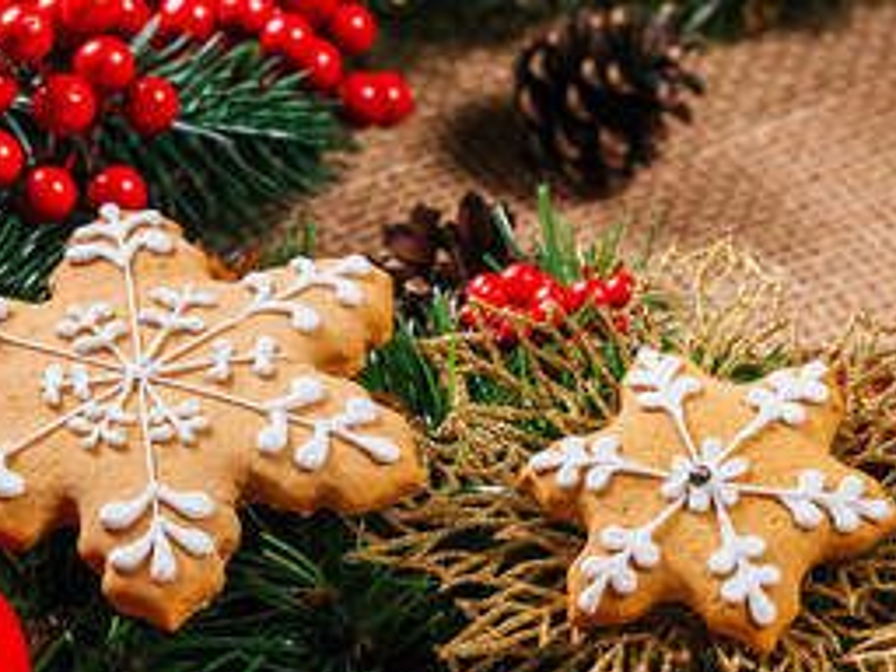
Q: Could you work out the distance between the gold ornament at <673, 649> and the snowflake-shaped cookie at <145, 411>? Use a full sentence.
A: The snowflake-shaped cookie at <145, 411> lies at a distance from the gold ornament at <673, 649> of about 92 mm.
Q: For this image, determine the depth of the pine cone at <442, 250>. Use a full sentence.
A: The pine cone at <442, 250> appears at a camera distance of 454 mm.
Q: Please compute the straight-line distance between the pine cone at <442, 250> and the spot at <292, 582>. Use a full sentence.
A: In the real scene, the pine cone at <442, 250> and the spot at <292, 582> are separated by 91 mm, point to point.
